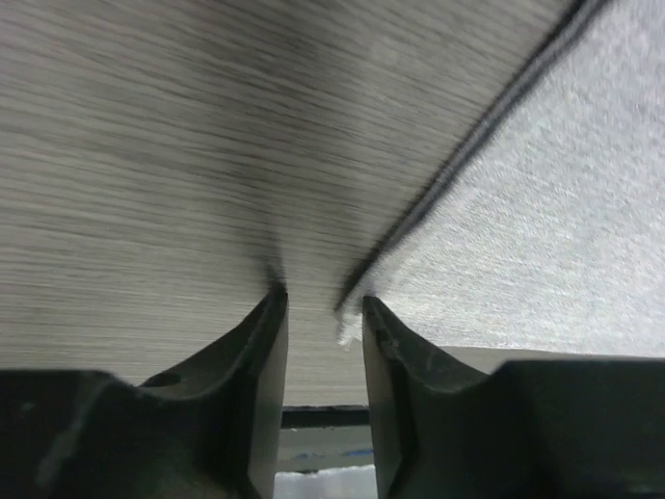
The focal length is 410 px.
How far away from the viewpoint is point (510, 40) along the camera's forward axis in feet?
0.288

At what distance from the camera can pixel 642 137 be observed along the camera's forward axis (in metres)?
0.117

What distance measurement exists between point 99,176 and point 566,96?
0.117 metres

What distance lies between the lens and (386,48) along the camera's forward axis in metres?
0.085

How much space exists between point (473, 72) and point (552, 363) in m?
0.078

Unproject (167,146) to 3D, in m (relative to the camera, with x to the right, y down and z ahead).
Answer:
(-0.038, -0.024, 0.094)

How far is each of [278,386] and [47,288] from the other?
7.8cm

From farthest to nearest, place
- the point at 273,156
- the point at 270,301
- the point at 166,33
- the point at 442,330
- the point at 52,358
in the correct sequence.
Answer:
the point at 442,330
the point at 52,358
the point at 270,301
the point at 273,156
the point at 166,33

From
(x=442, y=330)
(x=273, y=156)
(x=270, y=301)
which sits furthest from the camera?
(x=442, y=330)

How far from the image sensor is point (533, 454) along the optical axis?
1.28 inches

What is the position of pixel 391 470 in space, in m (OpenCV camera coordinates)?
(0.012, 0.044, 0.082)

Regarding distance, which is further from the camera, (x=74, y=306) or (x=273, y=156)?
(x=74, y=306)

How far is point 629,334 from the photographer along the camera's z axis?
24.4 cm

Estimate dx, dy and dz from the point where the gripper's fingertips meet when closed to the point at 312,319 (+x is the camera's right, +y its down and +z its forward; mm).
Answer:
(-5, 10, 18)

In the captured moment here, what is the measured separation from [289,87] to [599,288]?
17.5 centimetres

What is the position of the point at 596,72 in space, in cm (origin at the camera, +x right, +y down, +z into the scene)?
(6.4, -4.3, 9.7)

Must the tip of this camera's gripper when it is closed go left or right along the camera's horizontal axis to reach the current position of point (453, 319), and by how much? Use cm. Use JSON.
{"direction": "right", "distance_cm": 5.9}

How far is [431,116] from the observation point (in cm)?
10.0

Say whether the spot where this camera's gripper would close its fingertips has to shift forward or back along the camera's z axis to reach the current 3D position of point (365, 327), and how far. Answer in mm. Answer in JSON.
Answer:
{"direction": "back", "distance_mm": 20}

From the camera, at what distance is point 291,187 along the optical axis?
11.0 centimetres

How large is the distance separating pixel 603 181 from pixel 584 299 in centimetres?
8.9

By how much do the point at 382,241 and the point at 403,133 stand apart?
0.042m

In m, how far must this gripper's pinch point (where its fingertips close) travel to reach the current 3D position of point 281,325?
0.029

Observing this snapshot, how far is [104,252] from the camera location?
117 millimetres

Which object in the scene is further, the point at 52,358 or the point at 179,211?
the point at 52,358

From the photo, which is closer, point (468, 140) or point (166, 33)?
point (166, 33)

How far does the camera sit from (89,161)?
94mm
